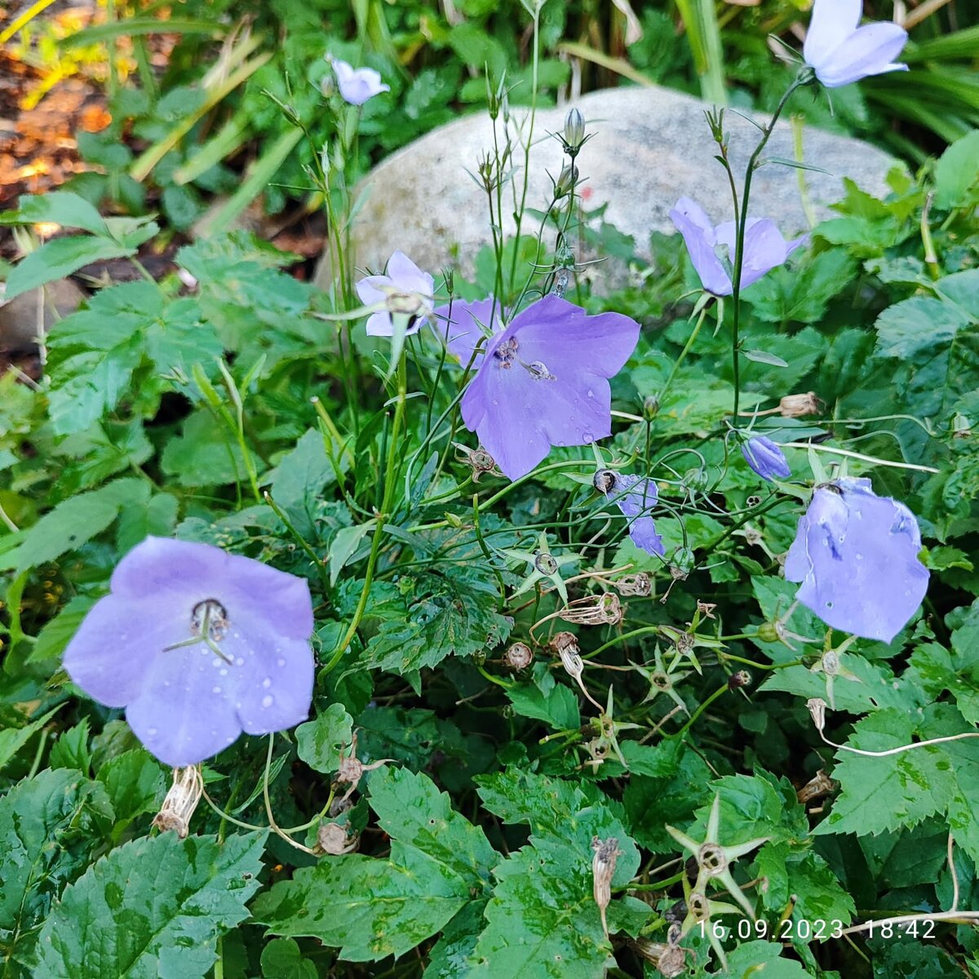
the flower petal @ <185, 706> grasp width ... 2.2 cm
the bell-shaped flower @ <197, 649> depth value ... 18.4 cm
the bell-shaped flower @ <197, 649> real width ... 4.1 cm
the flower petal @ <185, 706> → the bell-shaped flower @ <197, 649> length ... 1.0 cm
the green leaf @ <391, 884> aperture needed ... 3.3 cm
